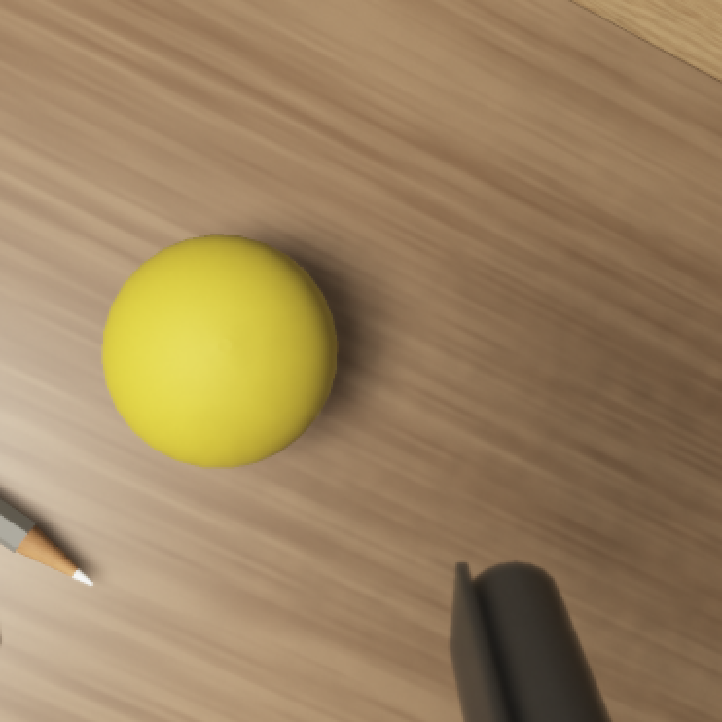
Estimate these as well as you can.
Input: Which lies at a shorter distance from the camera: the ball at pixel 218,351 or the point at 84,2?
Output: ball at pixel 218,351
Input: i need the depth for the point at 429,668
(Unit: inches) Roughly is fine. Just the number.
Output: 11
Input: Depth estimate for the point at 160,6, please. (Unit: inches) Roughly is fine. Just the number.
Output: 11
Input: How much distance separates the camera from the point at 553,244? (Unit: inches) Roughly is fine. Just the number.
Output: 12
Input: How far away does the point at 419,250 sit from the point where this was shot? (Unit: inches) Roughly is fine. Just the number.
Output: 11
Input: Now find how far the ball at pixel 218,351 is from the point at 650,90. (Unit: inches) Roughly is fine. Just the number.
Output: 8
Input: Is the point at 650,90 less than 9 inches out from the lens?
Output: No
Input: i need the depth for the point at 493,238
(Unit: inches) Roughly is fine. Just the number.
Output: 11
